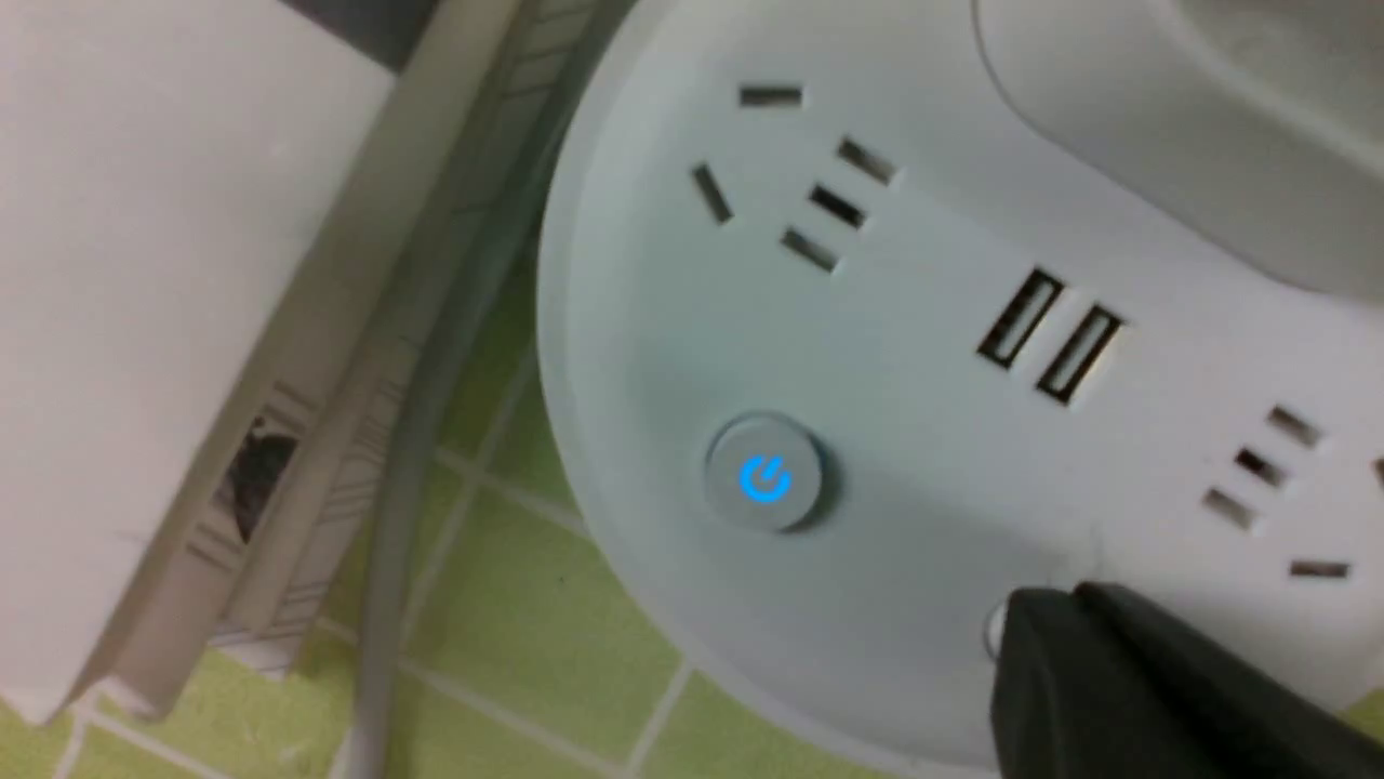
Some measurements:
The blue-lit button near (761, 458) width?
Roughly 1.5 cm.
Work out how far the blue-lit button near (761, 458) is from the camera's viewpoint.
Its depth is about 12.7 cm.
